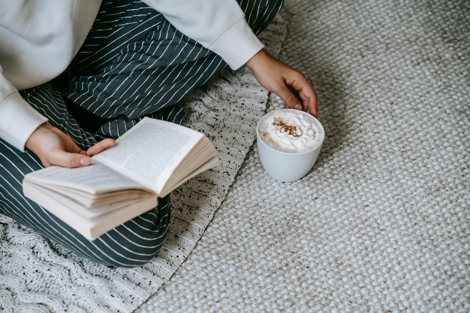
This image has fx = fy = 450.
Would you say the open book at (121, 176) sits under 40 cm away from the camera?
No.
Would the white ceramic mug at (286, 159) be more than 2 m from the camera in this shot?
No.
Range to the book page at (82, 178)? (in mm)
535 mm.
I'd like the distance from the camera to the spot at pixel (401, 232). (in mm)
704 mm.
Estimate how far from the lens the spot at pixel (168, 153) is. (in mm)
579 mm.
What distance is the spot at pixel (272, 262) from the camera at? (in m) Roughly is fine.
0.67 m.
